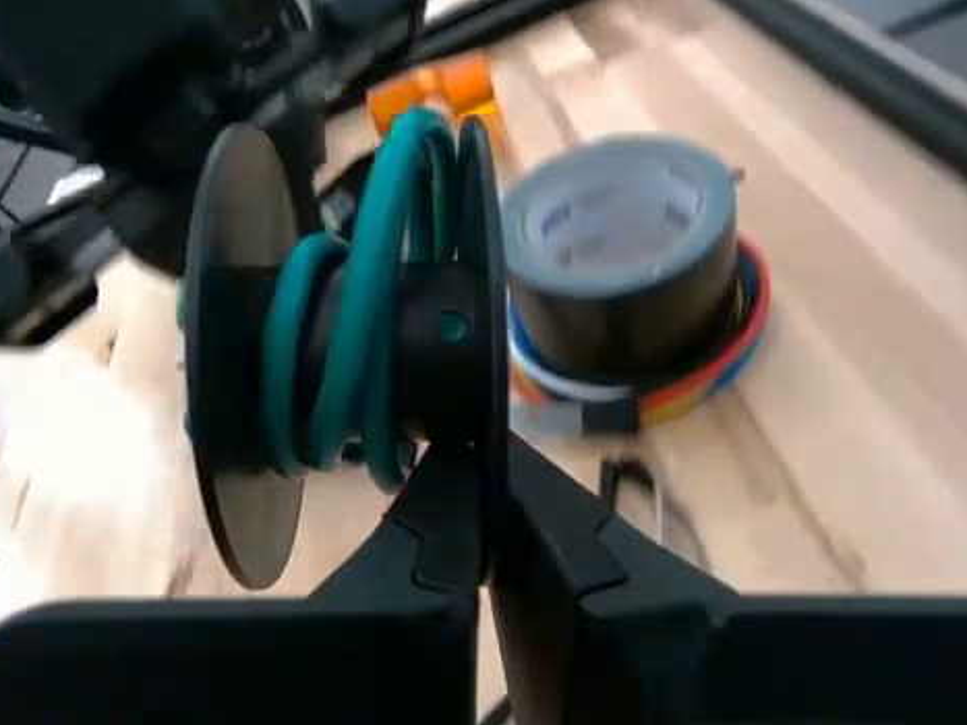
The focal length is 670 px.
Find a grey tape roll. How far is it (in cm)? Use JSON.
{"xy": [611, 239], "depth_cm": 35.1}
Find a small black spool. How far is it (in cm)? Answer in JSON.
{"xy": [452, 367], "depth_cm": 9.8}
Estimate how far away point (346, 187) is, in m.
0.51
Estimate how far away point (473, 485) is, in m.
0.08
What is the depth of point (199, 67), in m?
0.19
